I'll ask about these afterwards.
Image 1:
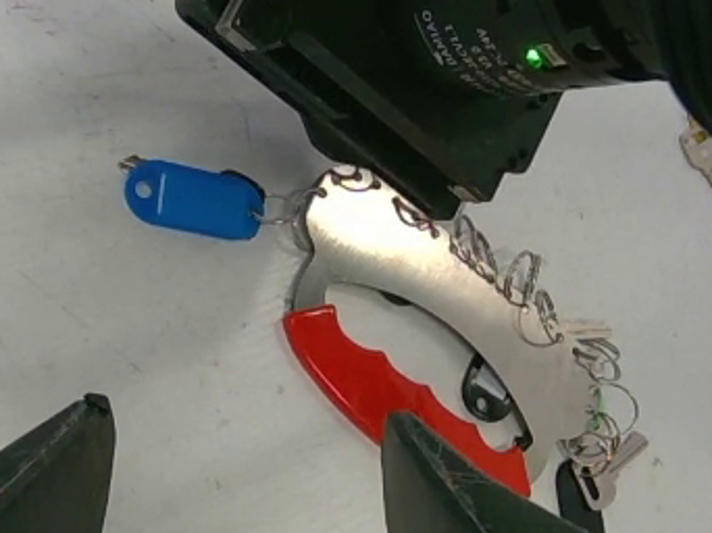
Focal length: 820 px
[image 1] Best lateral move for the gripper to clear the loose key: left.
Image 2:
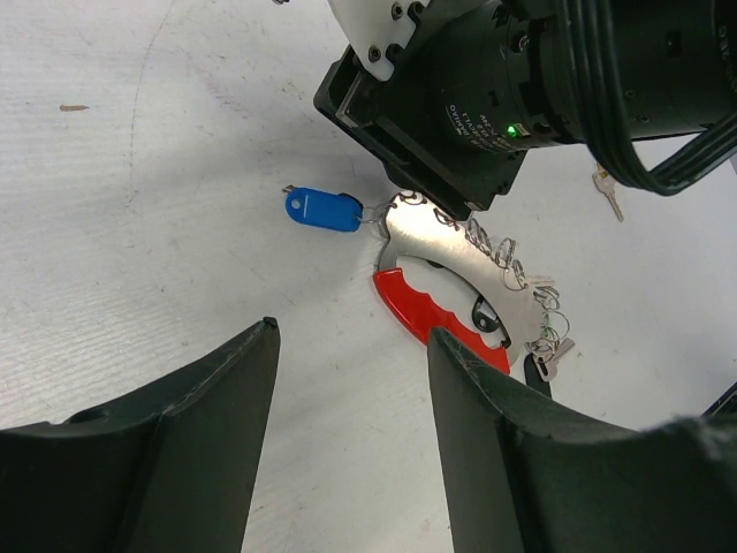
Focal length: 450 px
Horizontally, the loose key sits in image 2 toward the right.
